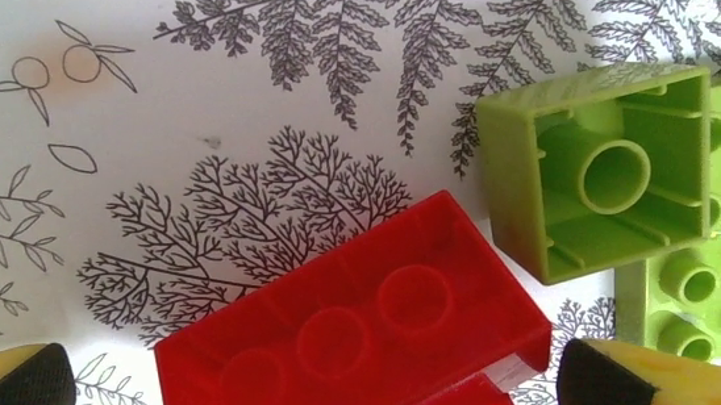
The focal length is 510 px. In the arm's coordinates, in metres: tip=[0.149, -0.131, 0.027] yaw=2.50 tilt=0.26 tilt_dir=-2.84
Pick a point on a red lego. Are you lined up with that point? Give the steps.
Red lego: pixel (298, 388)
Going straight down, the gripper lands at: (314, 365)
Gap right in the picture ≈ -0.005 m
Gap up in the picture ≈ 0.003 m
Picture right, in the arm's axes = (cos(yaw), sin(yaw)) = (cos(2.50), sin(2.50)) = (-0.801, 0.598)
Picture up, in the arm's axes = (-sin(yaw), cos(yaw)) = (-0.598, -0.801)
Move = gap right · picture right + gap up · picture up = -0.005 · (-0.801, 0.598) + 0.003 · (-0.598, -0.801) = (0.002, -0.005) m
Target = tip + move = (0.149, -0.131) + (0.002, -0.005) = (0.151, -0.136) m
Distance to move = √(0.002² + (-0.005)²) = 0.005 m
Lined up (within 0.02 m)? 0.005 < 0.02, so yes
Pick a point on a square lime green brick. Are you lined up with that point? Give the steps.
Square lime green brick: pixel (596, 154)
Going straight down, the gripper lands at: (314, 365)
Gap right in the picture ≈ 0.048 m
Gap up in the picture ≈ 0.038 m
Picture right, in the arm's axes = (cos(yaw), sin(yaw)) = (cos(2.50), sin(2.50)) = (-0.801, 0.598)
Picture up, in the arm's axes = (-sin(yaw), cos(yaw)) = (-0.598, -0.801)
Move = gap right · picture right + gap up · picture up = 0.048 · (-0.801, 0.598) + 0.038 · (-0.598, -0.801) = (-0.061, -0.002) m
Target = tip + move = (0.149, -0.131) + (-0.061, -0.002) = (0.088, -0.133) m
Distance to move = √((-0.061)² + (-0.002)²) = 0.061 m
Lined up (within 0.02 m)? 0.061 ≥ 0.02, so no
